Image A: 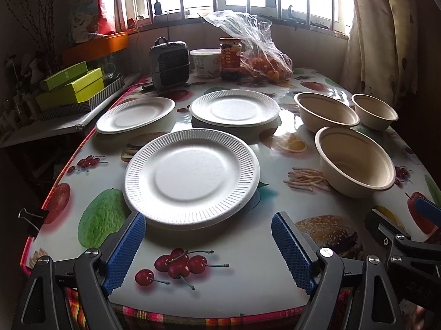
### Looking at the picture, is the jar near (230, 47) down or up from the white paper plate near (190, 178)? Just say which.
Up.

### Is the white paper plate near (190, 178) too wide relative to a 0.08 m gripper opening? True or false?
True.

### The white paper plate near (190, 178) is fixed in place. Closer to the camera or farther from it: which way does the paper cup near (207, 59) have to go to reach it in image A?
Closer.

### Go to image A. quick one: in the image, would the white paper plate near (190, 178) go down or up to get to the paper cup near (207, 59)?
Up.

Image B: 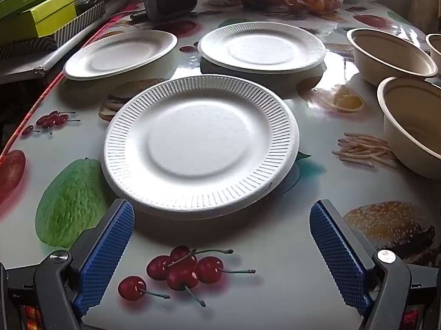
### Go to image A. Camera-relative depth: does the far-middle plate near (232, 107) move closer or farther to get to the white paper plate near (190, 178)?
Closer.

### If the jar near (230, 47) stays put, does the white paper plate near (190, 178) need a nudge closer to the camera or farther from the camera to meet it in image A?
Farther.

